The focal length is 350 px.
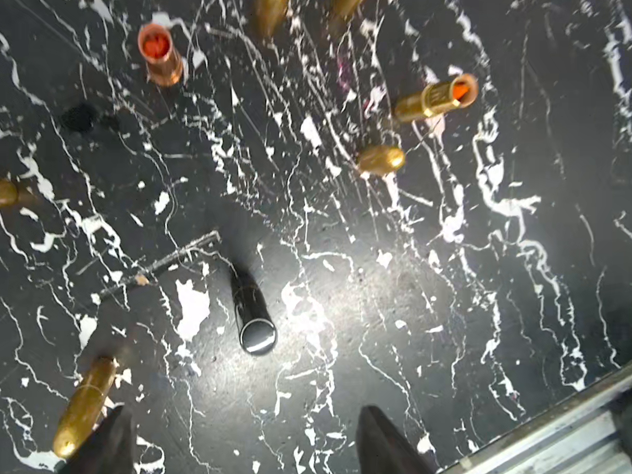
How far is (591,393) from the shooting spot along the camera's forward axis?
1.150 ft

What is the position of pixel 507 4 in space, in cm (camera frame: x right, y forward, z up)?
(12.9, 27.0, 15.3)

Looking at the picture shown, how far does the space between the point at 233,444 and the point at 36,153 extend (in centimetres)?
23.9

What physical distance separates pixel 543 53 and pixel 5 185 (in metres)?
0.376

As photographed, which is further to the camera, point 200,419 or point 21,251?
point 200,419

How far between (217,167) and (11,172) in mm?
131

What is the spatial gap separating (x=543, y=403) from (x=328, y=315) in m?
0.208

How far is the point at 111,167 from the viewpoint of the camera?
0.680 ft

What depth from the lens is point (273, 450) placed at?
275mm

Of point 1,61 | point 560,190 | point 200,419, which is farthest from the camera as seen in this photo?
point 560,190

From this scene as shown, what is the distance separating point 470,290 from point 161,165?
249mm

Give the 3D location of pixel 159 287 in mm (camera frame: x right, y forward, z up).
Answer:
(-110, 228, -33)

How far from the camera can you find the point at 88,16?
0.623ft

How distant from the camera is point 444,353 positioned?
30.4cm

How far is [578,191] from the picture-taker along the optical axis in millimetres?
313

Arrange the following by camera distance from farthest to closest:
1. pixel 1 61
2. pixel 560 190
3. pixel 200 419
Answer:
pixel 560 190, pixel 200 419, pixel 1 61

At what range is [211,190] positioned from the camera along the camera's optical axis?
229 mm

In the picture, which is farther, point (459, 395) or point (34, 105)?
point (459, 395)

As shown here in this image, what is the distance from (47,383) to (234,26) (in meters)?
0.261

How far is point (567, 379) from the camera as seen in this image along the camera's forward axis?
342 millimetres

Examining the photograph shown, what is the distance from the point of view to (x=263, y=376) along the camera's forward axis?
0.262 metres

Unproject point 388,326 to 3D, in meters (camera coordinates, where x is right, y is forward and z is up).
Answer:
(0.052, 0.285, -0.064)

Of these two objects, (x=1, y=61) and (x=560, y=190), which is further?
(x=560, y=190)
